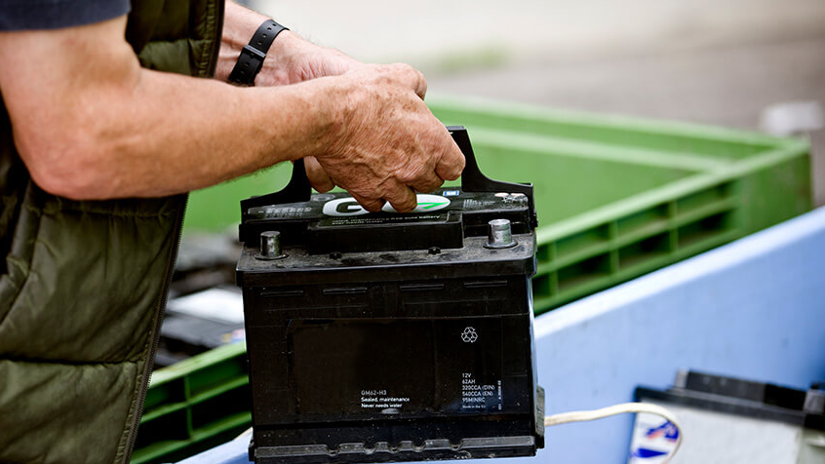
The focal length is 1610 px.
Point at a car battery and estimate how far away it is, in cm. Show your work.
Pixel: (392, 326)
Edge pixels: (246, 334), (530, 314)
Apparent size = sqrt((530 - 246)^2 + (334 - 314)^2) = 285 px
Physical size ≈ 22.9 cm
Depth = focal length * physical size / apparent size = 1610 * 22.9 / 285 = 129.4 cm
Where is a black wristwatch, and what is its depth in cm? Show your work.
Pixel: (255, 53)
Edge pixels: (236, 83), (275, 21)
Apparent size = sqrt((275 - 236)^2 + (83 - 21)^2) = 73 px
Physical size ≈ 6.2 cm
Depth = focal length * physical size / apparent size = 1610 * 6.2 / 73 = 136.7 cm
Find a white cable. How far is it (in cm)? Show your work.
Pixel: (616, 412)
Edge pixels: (547, 416), (672, 456)
Apparent size = sqrt((672 - 547)^2 + (456 - 416)^2) = 131 px
Physical size ≈ 12.3 cm
Depth = focal length * physical size / apparent size = 1610 * 12.3 / 131 = 151.2 cm
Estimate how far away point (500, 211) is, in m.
1.307
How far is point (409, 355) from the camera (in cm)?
129.3
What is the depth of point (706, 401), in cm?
183.0
